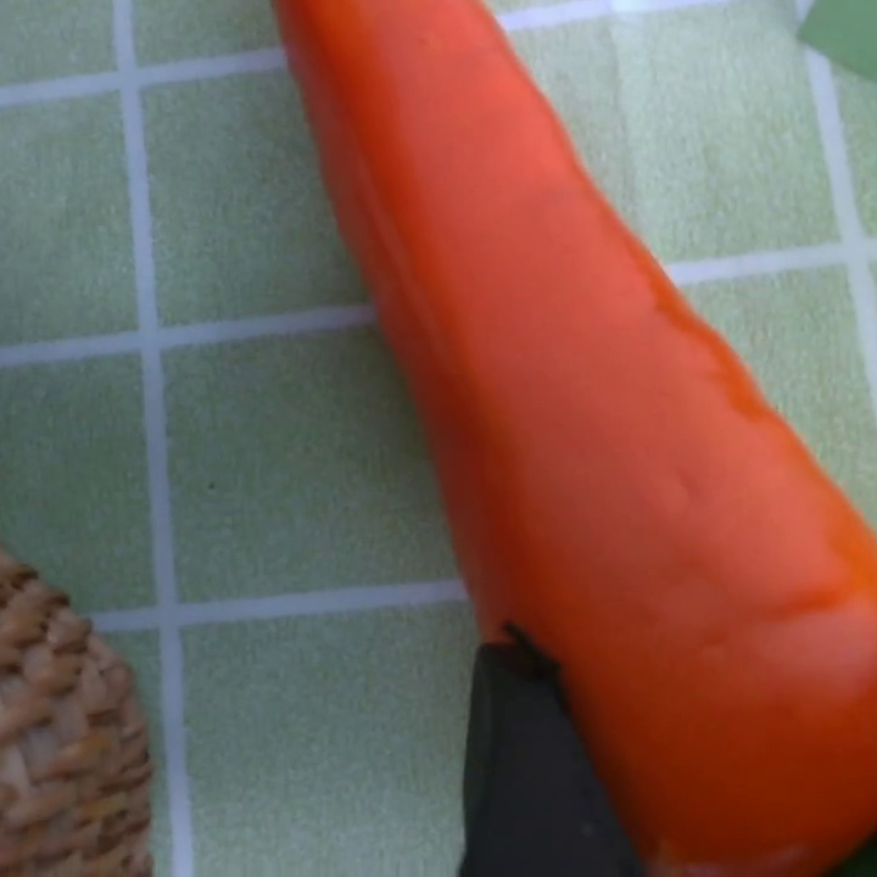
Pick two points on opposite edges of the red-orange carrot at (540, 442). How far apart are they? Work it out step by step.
Real size ≈ 3.2 cm
Endpoints: (446, 511), (705, 323)
Apparent size = √((705 - 446)² + (511 - 323)²) = 320 px
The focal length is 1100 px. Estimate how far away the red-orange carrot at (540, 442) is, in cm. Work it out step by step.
Distance = focal length × real size / apparent size = 1100 × 3.2 / 320 = 11.0 cm
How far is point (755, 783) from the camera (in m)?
0.093
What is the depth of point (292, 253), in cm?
15.4
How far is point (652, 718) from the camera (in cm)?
9.6
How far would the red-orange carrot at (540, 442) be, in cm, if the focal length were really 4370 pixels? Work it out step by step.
Distance = focal length × real size / apparent size = 4370 × 3.2 / 320 = 43.7 cm
